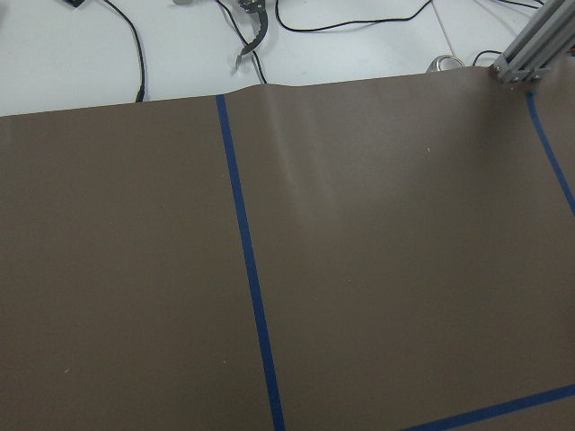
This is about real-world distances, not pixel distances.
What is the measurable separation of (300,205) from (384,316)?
148 mm

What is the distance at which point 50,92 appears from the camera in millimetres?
593

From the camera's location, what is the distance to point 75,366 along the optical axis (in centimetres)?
38.6

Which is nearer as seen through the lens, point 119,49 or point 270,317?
point 270,317

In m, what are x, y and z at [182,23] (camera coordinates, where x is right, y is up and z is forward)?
(-0.167, 0.309, 0.663)

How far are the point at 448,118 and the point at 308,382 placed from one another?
14.19 inches

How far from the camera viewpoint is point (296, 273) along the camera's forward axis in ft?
1.440

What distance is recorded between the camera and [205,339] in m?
0.407

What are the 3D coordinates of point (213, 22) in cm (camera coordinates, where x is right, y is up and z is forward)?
(-11.9, 31.3, 67.1)

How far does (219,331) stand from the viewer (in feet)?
1.346

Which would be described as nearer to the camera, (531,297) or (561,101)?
(531,297)

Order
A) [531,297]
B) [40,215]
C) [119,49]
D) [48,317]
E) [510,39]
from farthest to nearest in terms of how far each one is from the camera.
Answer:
[510,39] → [119,49] → [531,297] → [40,215] → [48,317]

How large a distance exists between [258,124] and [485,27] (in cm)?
51.0

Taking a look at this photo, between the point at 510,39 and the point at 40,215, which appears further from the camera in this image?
the point at 510,39

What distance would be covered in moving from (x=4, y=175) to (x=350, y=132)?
38.6 cm

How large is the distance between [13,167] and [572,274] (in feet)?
2.065

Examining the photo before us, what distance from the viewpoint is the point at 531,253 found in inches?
18.80

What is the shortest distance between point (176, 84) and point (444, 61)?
0.435 metres

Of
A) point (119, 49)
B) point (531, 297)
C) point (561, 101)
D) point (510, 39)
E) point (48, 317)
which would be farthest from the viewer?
point (510, 39)

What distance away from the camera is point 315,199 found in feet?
1.542

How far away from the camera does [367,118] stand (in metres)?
0.514

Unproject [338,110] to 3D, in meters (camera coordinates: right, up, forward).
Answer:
(0.062, 0.131, 0.513)

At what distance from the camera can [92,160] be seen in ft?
1.494
